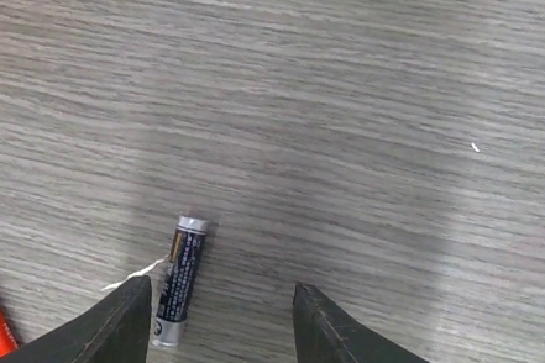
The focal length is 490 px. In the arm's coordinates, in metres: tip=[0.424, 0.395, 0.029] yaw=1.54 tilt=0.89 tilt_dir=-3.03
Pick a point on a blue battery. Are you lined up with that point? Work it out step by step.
Blue battery: at (190, 232)
Going straight down, the gripper lands at: (223, 291)
Error right in the picture ~ -0.010 m
Error up in the picture ~ 0.019 m
Picture right, in the arm's axes = (cos(yaw), sin(yaw)) = (cos(1.54), sin(1.54)) = (0.031, 1.000)
Picture up, in the arm's axes = (-sin(yaw), cos(yaw)) = (-1.000, 0.031)
Move = error right * picture right + error up * picture up = -0.010 * (0.031, 1.000) + 0.019 * (-1.000, 0.031) = (-0.019, -0.009) m
Target = tip + move = (0.424, 0.395) + (-0.019, -0.009) = (0.405, 0.386) m
Distance to move = sqrt((-0.019)**2 + (-0.009)**2) = 0.021 m
Lined up (within 0.02 m)? 0.021 >= 0.02, so no
